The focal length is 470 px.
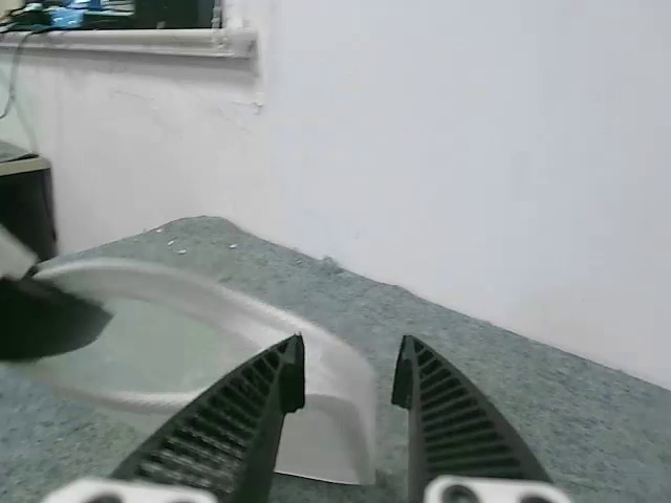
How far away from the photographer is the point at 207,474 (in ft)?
0.264

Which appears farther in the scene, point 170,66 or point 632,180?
point 170,66

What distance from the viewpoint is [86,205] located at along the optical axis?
110.3 cm

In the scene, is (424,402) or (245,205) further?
(245,205)

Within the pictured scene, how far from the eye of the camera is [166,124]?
79.1 centimetres

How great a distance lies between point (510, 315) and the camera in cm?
47.3

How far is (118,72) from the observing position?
2.750 ft

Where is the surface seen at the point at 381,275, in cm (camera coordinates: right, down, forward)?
(4.4, 2.8, 57.1)

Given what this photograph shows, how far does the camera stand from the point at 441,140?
47.7cm

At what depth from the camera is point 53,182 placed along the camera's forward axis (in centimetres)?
119.4

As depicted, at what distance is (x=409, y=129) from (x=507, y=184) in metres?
0.120

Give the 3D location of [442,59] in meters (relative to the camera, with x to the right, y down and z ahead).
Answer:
(0.094, -0.185, 0.454)

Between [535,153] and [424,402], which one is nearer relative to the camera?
[424,402]

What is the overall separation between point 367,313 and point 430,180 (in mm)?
154

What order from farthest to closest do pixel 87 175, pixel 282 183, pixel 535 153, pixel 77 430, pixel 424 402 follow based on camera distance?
pixel 87 175
pixel 282 183
pixel 535 153
pixel 77 430
pixel 424 402

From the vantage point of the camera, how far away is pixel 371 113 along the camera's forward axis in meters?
0.524

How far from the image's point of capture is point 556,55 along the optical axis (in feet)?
1.280

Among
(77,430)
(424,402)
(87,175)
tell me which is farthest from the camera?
(87,175)

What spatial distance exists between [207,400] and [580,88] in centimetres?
39.6

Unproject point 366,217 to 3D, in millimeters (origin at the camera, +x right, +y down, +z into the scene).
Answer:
(26, -42, 566)

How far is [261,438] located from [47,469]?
28.0 cm

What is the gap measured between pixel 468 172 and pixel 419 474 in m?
0.418

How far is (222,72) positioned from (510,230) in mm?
454
